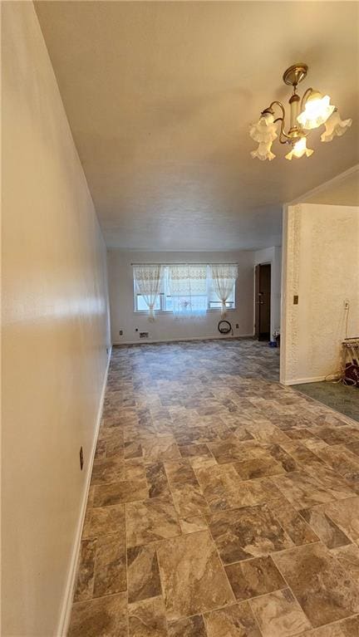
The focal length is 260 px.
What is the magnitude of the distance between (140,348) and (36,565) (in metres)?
5.16

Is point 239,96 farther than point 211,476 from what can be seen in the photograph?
No

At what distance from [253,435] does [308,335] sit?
175cm

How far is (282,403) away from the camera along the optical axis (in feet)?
9.53

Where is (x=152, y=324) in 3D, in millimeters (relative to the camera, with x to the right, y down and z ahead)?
(-675, 145, 6418)

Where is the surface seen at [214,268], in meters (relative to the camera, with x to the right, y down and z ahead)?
(0.89, -1.26, 6.50)

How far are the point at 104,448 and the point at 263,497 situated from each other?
1284 mm

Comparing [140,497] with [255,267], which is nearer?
[140,497]

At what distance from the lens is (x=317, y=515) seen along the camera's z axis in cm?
147

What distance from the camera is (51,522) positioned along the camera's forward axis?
0.89 m

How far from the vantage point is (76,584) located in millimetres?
1150

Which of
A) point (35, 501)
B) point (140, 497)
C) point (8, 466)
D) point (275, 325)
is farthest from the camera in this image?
point (275, 325)

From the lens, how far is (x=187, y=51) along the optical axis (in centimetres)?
110

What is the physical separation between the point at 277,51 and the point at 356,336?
3537mm

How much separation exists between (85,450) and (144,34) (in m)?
2.16

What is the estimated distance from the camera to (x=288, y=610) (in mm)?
1042

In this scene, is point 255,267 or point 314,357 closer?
point 314,357

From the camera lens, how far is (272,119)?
49.5 inches

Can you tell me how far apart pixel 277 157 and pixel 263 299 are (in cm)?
483

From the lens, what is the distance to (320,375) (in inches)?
139

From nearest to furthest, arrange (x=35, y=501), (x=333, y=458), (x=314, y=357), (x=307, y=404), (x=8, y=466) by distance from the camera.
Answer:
(x=8, y=466)
(x=35, y=501)
(x=333, y=458)
(x=307, y=404)
(x=314, y=357)

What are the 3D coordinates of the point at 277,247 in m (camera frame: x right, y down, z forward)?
(2.25, -1.63, 5.87)

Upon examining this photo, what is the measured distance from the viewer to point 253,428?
2416 millimetres
